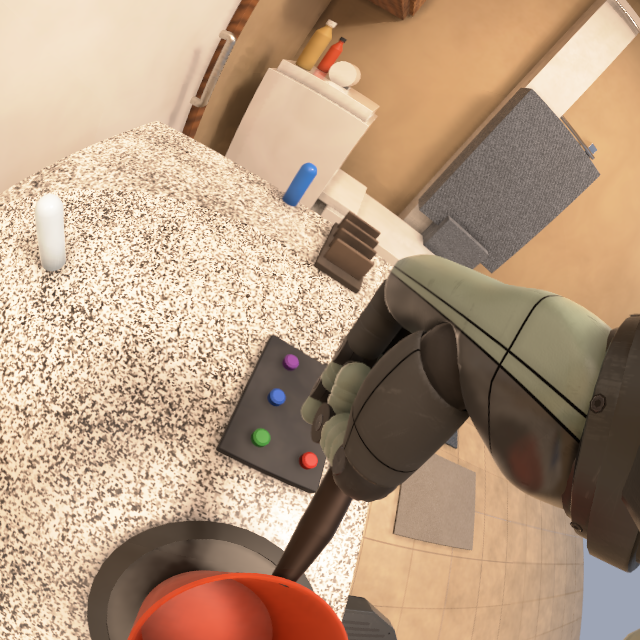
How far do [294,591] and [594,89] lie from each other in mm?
2136

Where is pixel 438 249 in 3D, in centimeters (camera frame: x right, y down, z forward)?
(61.2, -36.4, 153.8)

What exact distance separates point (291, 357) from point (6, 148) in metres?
0.58

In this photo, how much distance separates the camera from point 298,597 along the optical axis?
14.2 centimetres

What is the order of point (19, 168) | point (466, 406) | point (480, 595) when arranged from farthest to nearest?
point (480, 595)
point (19, 168)
point (466, 406)

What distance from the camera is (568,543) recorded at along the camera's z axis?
5.792 ft

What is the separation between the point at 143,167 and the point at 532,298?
0.51m

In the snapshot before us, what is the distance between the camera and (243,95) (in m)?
1.15

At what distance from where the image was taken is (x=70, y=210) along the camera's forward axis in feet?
0.95

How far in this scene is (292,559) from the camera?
14.2cm

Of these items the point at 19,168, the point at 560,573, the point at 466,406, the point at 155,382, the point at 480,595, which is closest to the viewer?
the point at 466,406

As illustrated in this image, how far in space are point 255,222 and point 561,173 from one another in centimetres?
152.3

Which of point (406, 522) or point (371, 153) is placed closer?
point (406, 522)

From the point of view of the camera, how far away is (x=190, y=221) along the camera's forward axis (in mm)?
387

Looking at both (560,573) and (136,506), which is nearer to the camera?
(136,506)

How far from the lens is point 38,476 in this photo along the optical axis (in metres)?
0.15

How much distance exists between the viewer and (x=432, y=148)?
145.3 centimetres

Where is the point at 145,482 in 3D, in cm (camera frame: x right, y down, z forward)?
(-13.8, 12.9, 20.3)

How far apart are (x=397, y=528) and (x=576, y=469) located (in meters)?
1.49

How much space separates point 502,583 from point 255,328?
2.19 metres

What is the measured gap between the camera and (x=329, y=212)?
1232 millimetres

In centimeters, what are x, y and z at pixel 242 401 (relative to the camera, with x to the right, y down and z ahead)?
(-7.1, 7.4, 27.8)

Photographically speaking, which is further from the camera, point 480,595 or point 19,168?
point 480,595
